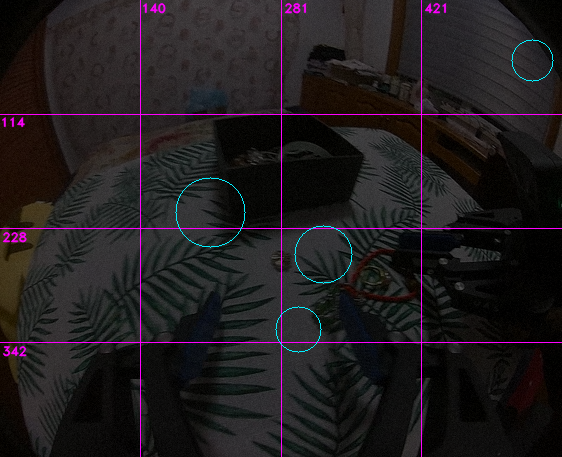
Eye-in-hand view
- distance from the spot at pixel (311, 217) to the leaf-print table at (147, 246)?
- 15.5 centimeters
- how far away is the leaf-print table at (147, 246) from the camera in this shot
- 16.8 centimeters
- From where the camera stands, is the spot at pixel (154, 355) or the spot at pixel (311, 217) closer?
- The spot at pixel (154, 355)
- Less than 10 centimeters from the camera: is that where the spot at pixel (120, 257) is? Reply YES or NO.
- NO
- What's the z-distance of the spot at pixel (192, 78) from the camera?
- 141.4 centimeters
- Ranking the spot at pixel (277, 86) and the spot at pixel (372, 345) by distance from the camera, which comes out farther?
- The spot at pixel (277, 86)
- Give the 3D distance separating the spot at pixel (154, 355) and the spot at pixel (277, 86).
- 228.9 centimeters
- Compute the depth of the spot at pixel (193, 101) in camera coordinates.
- 154.4 centimeters
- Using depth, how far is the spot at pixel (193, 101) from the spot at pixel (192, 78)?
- 22.4 centimeters
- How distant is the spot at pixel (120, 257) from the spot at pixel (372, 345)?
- 20.3 centimeters
